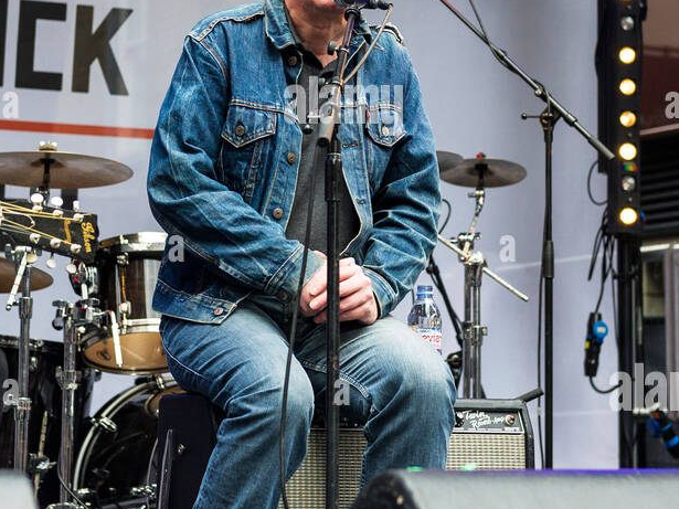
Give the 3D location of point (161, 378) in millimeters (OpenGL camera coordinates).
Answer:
(-691, -479, -5753)

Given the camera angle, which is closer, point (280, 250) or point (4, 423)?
point (280, 250)

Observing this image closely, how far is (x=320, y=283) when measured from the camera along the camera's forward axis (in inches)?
126

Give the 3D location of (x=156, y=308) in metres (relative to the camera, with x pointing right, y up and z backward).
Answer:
(-0.41, -0.12, -3.30)

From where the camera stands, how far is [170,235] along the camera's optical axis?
3.40 m

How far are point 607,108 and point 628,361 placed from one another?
1232 millimetres

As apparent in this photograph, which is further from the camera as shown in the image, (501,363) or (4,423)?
(501,363)

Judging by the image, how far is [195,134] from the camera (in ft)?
11.0

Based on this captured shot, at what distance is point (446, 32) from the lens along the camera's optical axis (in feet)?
23.0

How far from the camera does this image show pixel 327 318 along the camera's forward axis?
310 cm

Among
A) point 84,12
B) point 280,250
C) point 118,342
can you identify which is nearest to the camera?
point 280,250

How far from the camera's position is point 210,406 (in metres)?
3.30

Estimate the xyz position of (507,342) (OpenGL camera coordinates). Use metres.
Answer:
(0.79, -0.42, -6.98)

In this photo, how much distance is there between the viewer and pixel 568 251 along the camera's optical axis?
7.11 meters

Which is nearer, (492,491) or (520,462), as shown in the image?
(492,491)

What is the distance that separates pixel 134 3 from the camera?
259 inches

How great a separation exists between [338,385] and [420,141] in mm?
749

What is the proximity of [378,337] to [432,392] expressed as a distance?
175 mm

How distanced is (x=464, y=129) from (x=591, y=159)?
26.3 inches

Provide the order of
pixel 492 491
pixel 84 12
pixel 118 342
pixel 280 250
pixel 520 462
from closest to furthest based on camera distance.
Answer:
pixel 492 491, pixel 280 250, pixel 520 462, pixel 118 342, pixel 84 12

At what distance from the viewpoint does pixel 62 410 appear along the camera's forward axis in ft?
18.2

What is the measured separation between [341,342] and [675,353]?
18.4 ft

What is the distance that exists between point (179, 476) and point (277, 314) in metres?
0.44
